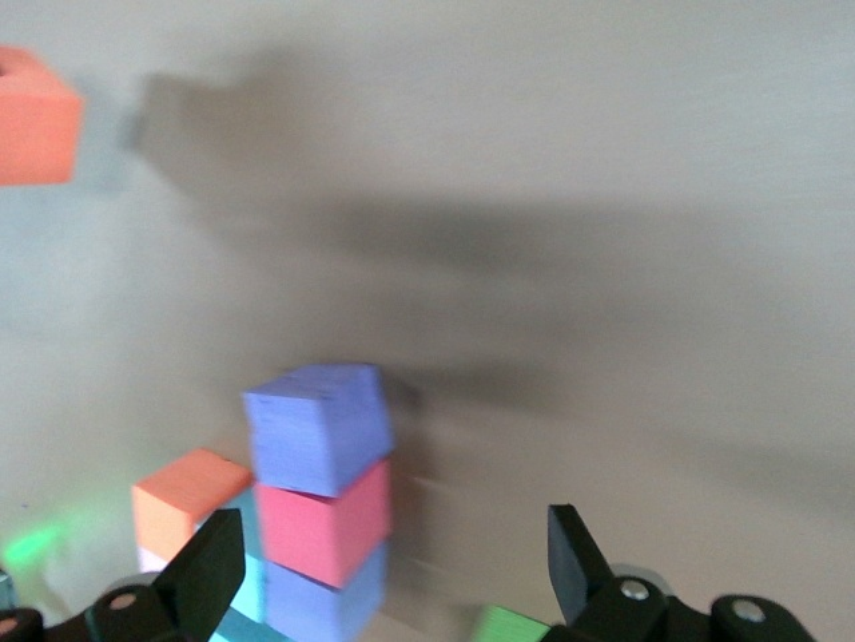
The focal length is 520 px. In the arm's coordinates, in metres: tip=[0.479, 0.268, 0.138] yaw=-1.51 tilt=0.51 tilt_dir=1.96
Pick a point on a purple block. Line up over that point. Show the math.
Purple block: pixel (318, 420)
Going straight down, the gripper lands at: (530, 368)
Offset right in the picture ≈ -0.091 m
Offset up in the picture ≈ -0.020 m
Picture right, in the arm's axes = (cos(yaw), sin(yaw)) = (cos(-1.51), sin(-1.51)) = (0.061, -0.998)
Picture up, in the arm's axes = (-sin(yaw), cos(yaw)) = (0.998, 0.061)
Move = offset right × picture right + offset up × picture up = -0.091 × (0.061, -0.998) + (-0.020) × (0.998, 0.061) = (-0.026, 0.090) m
Goal = tip + move = (0.479, 0.268) + (-0.026, 0.090) = (0.453, 0.358) m
Length of the move = √((-0.026)² + 0.090²) = 0.094 m
Lined up before the move (within 0.02 m)? 0.094 ≥ 0.02, so no
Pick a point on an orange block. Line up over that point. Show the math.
Orange block: pixel (40, 107)
Going straight down, the gripper lands at: (530, 368)
Offset right in the picture ≈ -0.281 m
Offset up in the picture ≈ 0.143 m
Picture right, in the arm's axes = (cos(yaw), sin(yaw)) = (cos(-1.51), sin(-1.51)) = (0.061, -0.998)
Picture up, in the arm's axes = (-sin(yaw), cos(yaw)) = (0.998, 0.061)
Move = offset right × picture right + offset up × picture up = -0.281 × (0.061, -0.998) + 0.143 × (0.998, 0.061) = (0.126, 0.289) m
Goal = tip + move = (0.479, 0.268) + (0.126, 0.289) = (0.605, 0.557) m
Length of the move = √(0.126² + 0.289²) = 0.315 m
Lined up before the move (within 0.02 m)? 0.315 ≥ 0.02, so no
